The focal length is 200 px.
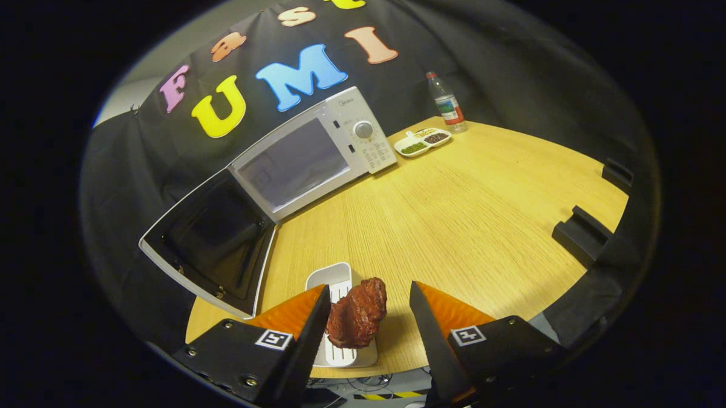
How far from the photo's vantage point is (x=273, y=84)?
669 millimetres

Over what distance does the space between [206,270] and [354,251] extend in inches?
9.80

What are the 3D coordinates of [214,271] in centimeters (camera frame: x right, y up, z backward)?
(-24.2, -12.2, -23.6)

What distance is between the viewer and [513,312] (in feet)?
0.39

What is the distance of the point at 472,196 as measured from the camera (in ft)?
0.88

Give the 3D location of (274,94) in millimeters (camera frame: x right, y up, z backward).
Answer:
(-401, 565, -696)

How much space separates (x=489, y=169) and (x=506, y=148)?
0.309 feet

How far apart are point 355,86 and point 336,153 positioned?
20.42 inches

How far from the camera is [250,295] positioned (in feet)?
0.90

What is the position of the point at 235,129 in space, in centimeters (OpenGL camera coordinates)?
(-60.4, 40.6, -73.4)

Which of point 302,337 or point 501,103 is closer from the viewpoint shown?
point 302,337

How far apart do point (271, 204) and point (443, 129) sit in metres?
0.59

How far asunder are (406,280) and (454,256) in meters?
0.07

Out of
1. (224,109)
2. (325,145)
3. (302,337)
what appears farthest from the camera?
(224,109)

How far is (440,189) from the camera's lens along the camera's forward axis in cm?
31.8

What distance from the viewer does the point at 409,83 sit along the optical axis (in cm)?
73.2

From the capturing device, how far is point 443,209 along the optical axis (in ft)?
0.91

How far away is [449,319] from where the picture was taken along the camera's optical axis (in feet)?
0.26

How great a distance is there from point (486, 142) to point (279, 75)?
0.88 meters

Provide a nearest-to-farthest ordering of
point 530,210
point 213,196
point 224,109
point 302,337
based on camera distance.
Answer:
point 302,337
point 530,210
point 213,196
point 224,109

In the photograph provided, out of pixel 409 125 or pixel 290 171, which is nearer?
pixel 290 171

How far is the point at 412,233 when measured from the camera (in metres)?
0.27

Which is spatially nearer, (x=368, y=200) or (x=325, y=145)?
(x=368, y=200)
